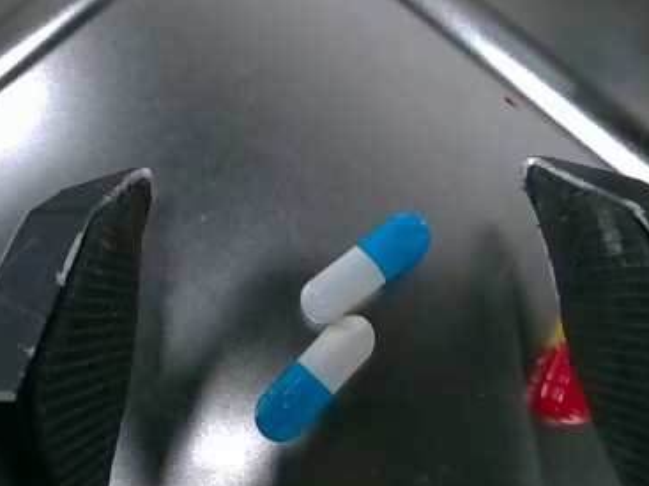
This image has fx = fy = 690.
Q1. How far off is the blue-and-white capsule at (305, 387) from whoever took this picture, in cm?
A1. 10.1 centimetres

